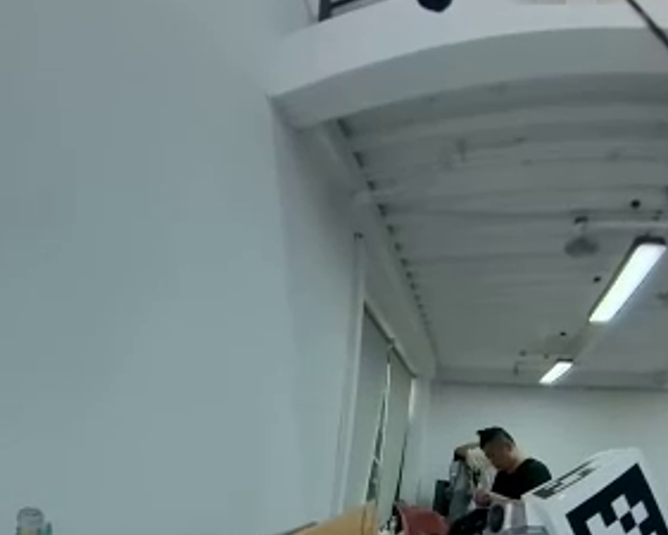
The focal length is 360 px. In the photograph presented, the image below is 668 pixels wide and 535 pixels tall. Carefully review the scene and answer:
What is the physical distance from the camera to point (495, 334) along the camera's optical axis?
4412 mm

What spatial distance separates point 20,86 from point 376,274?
8.902 ft

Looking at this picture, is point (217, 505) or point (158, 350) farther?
point (217, 505)

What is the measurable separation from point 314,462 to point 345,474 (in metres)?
0.370

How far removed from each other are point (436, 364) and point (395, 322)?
2.081 m

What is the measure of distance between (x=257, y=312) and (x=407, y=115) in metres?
1.357

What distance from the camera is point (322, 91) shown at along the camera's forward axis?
1513 mm

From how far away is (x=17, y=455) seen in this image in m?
0.379

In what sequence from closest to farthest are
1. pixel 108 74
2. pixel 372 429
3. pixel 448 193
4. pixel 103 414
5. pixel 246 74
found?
pixel 103 414
pixel 108 74
pixel 246 74
pixel 448 193
pixel 372 429

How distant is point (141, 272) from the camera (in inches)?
28.93

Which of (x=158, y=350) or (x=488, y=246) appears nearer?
(x=158, y=350)

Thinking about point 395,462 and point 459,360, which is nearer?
point 395,462

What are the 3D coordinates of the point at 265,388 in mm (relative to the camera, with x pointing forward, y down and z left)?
(1180, 416, 230)

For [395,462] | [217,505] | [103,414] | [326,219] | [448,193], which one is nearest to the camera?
[103,414]

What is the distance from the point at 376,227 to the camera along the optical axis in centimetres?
263.5

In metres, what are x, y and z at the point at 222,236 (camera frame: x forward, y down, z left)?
(1.063, -0.102, 0.327)

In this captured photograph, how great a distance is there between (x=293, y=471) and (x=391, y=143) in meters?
1.782

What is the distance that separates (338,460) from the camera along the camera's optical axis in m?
1.848

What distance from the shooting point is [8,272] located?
17.61 inches

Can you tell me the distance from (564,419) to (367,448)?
361.6 cm

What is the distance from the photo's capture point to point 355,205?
7.627ft

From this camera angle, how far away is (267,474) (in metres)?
1.120

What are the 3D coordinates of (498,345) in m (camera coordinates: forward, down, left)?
(4.772, 0.945, -2.217)
